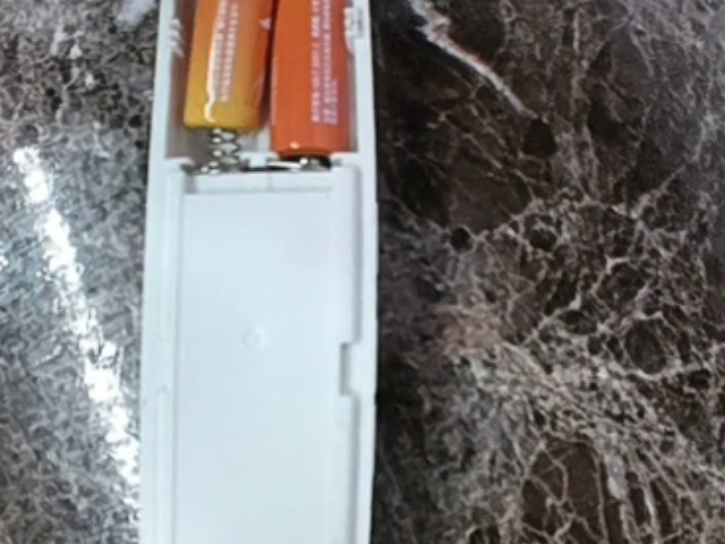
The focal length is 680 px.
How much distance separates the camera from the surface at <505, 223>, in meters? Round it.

0.10m

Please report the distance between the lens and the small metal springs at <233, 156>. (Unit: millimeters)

85mm

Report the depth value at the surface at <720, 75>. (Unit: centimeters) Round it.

10cm

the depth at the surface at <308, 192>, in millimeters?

82mm

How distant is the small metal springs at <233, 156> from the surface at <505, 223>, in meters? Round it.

0.04m

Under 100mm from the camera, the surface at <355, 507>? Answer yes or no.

yes

